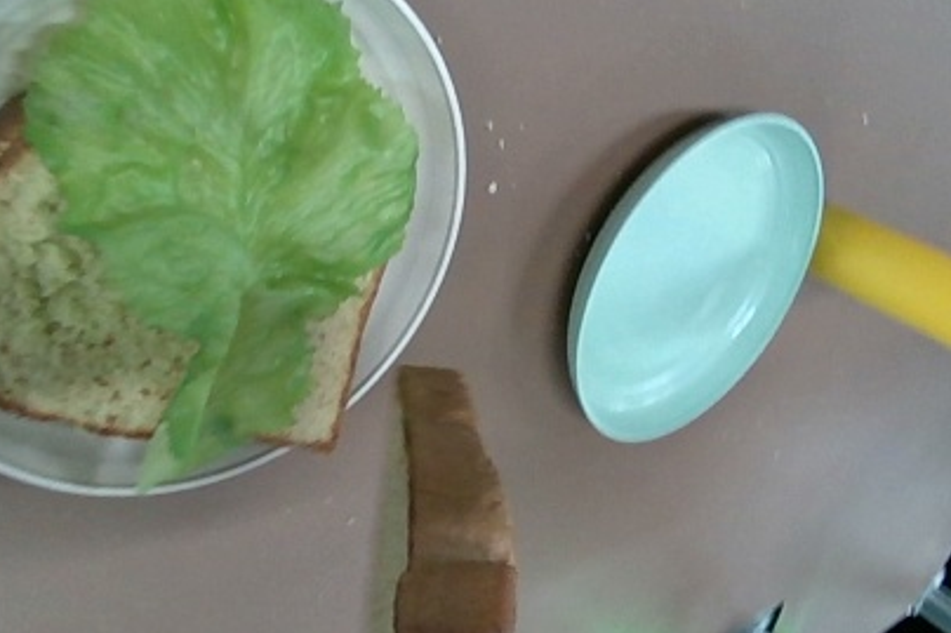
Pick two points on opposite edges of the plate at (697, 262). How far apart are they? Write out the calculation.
Actual size ≈ 19.8 cm
Edge pixels: (603, 434), (779, 117)
Size in pixels = √((779 - 603)² + (434 - 117)²) = 363 px
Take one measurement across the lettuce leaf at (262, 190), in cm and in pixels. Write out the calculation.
Actual size ≈ 11.0 cm
Edge pixels: (94, 245), (416, 140)
Size in pixels = √((416 - 94)² + (245 - 140)²) = 339 px
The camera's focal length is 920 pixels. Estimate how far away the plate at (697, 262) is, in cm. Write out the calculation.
Depth = focal length · actual size / size in pixels = 920 · 19.8 / 363 = 50.2 cm
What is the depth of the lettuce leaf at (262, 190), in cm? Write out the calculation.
Depth = focal length · actual size / size in pixels = 920 · 11.0 / 339 = 29.9 cm
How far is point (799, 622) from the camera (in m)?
1.07
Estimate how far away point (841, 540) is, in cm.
102.2
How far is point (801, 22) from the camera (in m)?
0.49
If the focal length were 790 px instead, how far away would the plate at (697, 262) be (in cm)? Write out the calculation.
Depth = focal length · actual size / size in pixels = 790 · 19.8 / 363 = 43.1 cm
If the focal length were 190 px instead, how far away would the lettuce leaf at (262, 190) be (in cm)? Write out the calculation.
Depth = focal length · actual size / size in pixels = 190 · 11.0 / 339 = 6.2 cm
